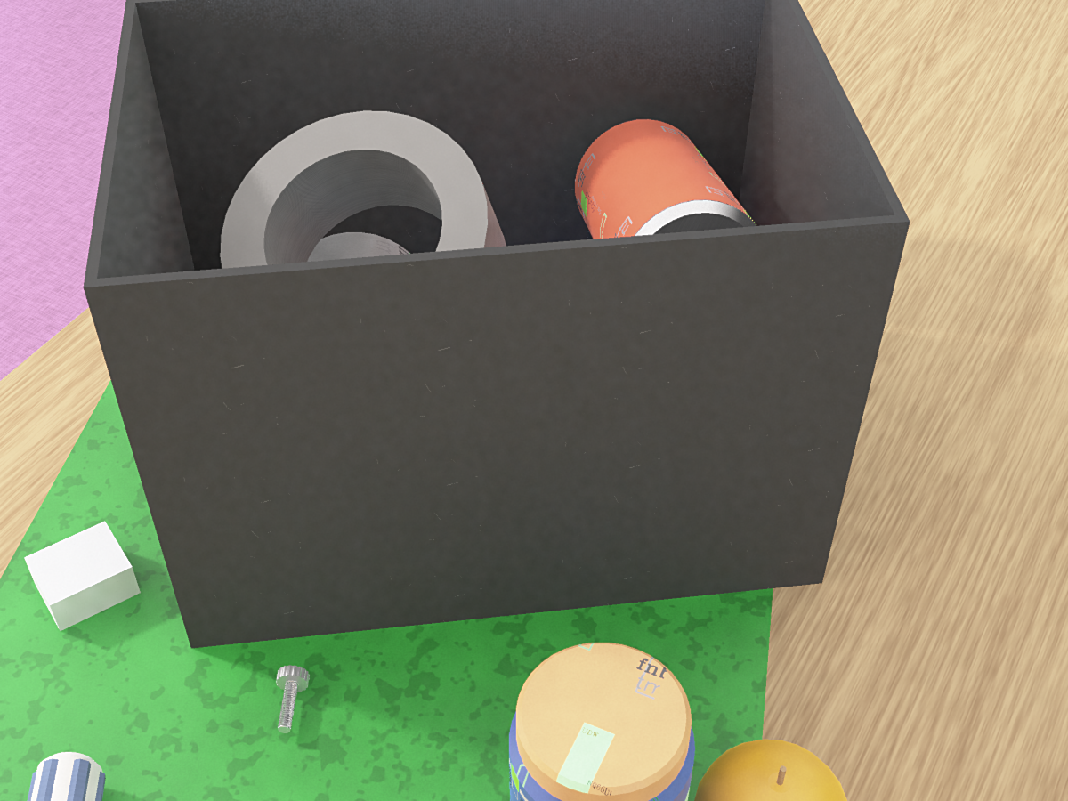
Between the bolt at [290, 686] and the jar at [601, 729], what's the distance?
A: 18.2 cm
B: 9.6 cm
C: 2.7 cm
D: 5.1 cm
A

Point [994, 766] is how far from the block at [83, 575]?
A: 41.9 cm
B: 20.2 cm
A

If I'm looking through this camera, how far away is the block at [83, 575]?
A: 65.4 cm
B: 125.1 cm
A

